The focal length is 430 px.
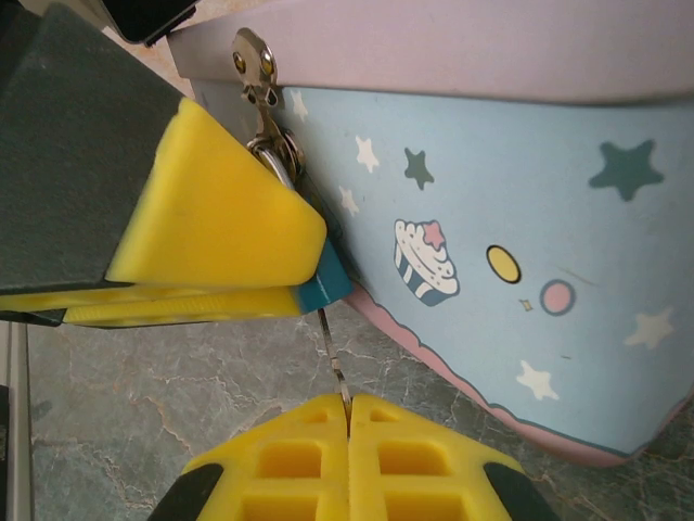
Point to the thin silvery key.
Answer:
(330, 342)

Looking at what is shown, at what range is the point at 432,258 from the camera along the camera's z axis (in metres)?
0.075

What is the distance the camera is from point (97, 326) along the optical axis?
0.378 feet

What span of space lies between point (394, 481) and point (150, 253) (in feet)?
0.172

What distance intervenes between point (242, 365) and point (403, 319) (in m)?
0.165

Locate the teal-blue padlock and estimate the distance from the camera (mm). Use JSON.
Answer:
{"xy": [328, 284], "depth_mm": 94}

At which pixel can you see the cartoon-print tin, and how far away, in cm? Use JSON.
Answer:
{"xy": [500, 206], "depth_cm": 5.9}

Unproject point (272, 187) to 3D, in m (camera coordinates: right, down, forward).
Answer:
(-0.015, -0.014, 0.083)

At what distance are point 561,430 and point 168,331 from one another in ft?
0.933

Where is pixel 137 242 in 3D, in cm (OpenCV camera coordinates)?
(-3.6, -0.2, 7.0)

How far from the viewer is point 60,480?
280mm

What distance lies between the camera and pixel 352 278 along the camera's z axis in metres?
0.103

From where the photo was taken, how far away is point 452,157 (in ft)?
0.202

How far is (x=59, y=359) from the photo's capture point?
390 mm

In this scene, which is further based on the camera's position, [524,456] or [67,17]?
[524,456]

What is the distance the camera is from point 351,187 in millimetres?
87

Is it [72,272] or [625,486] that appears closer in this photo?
[72,272]

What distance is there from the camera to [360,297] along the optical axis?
0.343 ft

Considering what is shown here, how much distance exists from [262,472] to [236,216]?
0.045m
